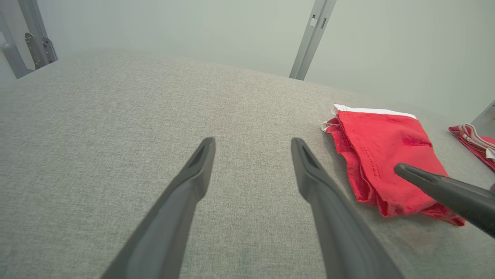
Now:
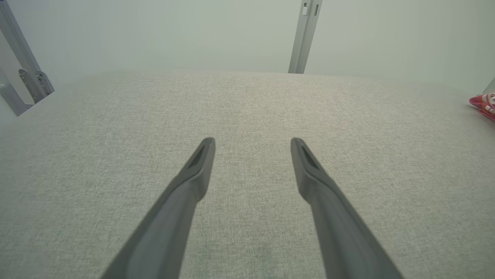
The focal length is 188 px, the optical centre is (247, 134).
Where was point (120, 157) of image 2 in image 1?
[121, 125]
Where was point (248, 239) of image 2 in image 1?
[228, 210]
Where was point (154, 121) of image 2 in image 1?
[157, 99]
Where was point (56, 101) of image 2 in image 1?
[65, 66]
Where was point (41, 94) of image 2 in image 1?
[43, 61]
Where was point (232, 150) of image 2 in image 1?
[225, 134]
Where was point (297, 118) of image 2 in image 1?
[289, 117]
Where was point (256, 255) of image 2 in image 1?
[233, 223]
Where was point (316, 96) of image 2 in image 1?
[309, 101]
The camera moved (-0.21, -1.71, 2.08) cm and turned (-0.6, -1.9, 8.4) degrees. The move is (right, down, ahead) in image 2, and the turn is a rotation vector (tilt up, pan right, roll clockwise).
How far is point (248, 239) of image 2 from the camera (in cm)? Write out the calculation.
In image 1: (228, 210)
Lens distortion: small
Without the rotation = (228, 210) rotated by (0.6, 1.9, -8.4) degrees = (245, 209)
Parallax in y = 209 - 239 = -30 px
Pixels from centre = 209 - 134 = 75 px
Depth = (focal length * move down - pixels from centre * move ahead) / parallax = (188 * (-1.71) - 75 * 2.08) / (-30) = (-321.48 - 156) / (-30) = -477.48 / (-30) = 15.9 cm
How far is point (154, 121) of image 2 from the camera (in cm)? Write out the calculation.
In image 1: (157, 99)
Lens distortion: small
Without the rotation = (157, 99) rotated by (0.6, 1.9, -8.4) degrees = (160, 110)
Parallax in y = 110 - 121 = -11 px
Pixels from centre = 110 - 134 = -24 px
Depth = (focal length * move down - pixels from centre * move ahead) / parallax = (188 * (-1.71) - (-24) * 2.08) / (-11) = (-321.48 - (-49.92)) / (-11) = -271.56 / (-11) = 24.7 cm
